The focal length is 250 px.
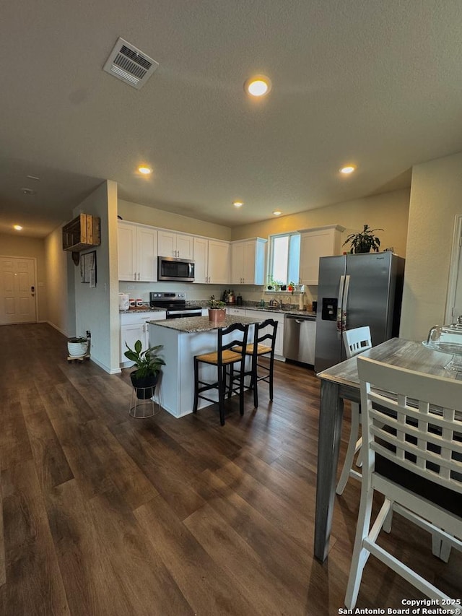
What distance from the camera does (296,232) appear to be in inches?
199

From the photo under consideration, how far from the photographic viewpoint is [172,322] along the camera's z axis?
2770 millimetres

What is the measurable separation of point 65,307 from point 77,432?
5.15 m

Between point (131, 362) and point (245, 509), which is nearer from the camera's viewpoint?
point (245, 509)

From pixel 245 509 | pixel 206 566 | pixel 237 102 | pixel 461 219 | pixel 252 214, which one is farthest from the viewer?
pixel 252 214

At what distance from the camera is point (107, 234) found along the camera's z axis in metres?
3.64

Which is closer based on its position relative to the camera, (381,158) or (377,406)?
(377,406)

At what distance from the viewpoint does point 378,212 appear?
3.93 meters

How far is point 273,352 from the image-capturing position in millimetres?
2859

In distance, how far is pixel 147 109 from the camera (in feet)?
6.94

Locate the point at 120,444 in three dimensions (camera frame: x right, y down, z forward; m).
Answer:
(-0.93, 1.16, 2.09)

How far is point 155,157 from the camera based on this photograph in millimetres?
2932

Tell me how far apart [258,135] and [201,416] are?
291 cm

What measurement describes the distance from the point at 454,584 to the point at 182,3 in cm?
316

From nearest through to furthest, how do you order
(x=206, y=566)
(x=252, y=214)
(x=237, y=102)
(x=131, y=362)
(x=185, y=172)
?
(x=206, y=566)
(x=237, y=102)
(x=185, y=172)
(x=131, y=362)
(x=252, y=214)

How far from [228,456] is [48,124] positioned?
3.42 m

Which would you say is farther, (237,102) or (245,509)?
(237,102)

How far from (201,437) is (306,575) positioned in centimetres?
122

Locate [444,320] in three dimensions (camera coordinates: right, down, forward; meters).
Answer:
(2.43, 0.15, 2.80)

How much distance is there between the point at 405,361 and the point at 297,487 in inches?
43.1

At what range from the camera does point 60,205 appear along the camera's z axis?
4797mm

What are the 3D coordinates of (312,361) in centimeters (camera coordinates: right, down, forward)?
(135, 89, 409)

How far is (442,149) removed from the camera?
2.60 meters
